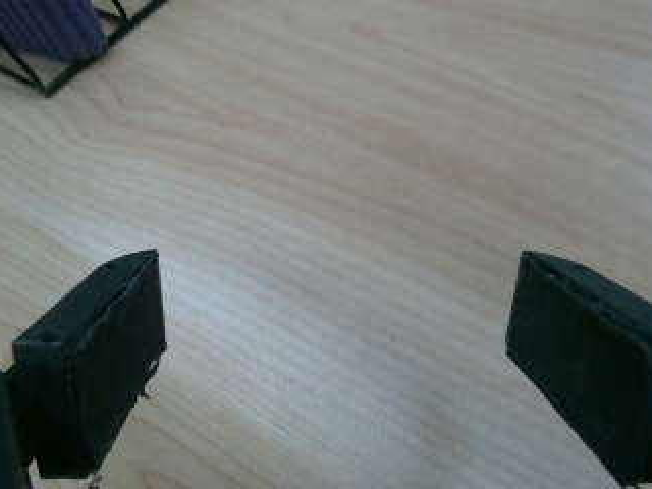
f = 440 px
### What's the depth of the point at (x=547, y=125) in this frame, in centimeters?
20.0 centimeters

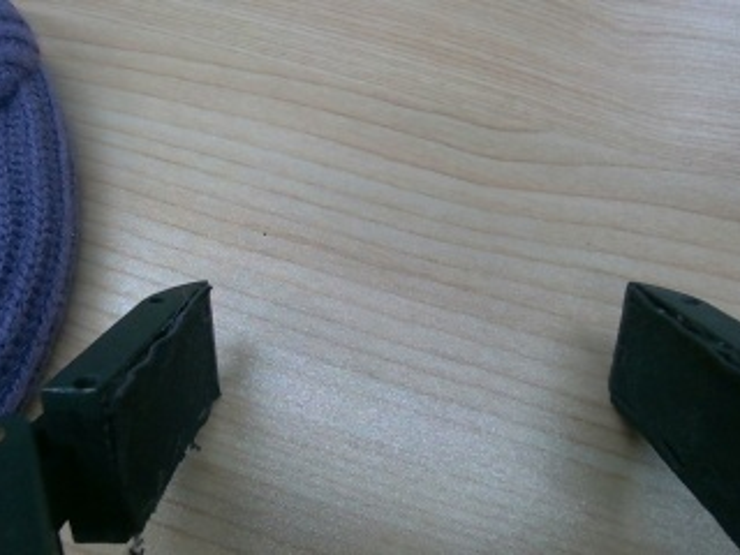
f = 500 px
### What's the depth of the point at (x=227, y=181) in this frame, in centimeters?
12.4 centimeters

